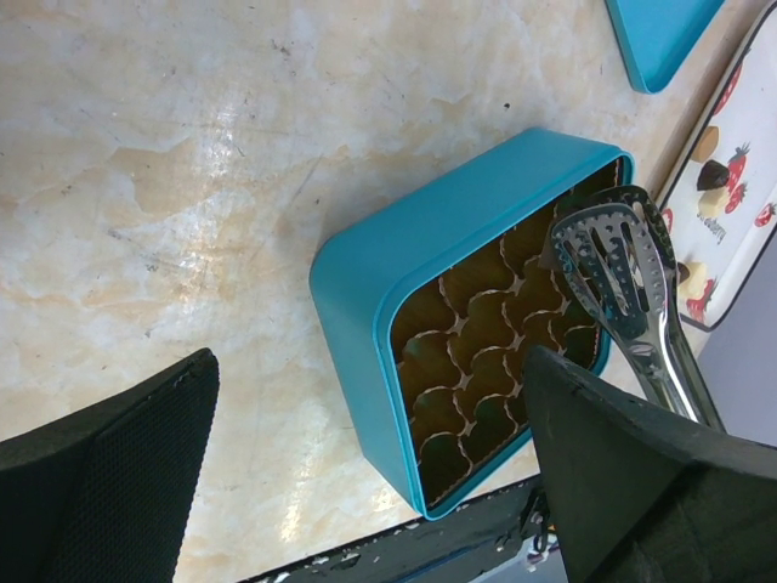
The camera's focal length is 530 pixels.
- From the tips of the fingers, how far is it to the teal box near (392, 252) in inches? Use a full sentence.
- The separation between the fingertips and the teal box near (392, 252) measures 3.7 inches.
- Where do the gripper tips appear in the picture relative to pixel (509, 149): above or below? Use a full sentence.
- In the picture, the gripper tips are below pixel (509, 149).
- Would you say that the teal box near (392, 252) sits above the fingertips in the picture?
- Yes.
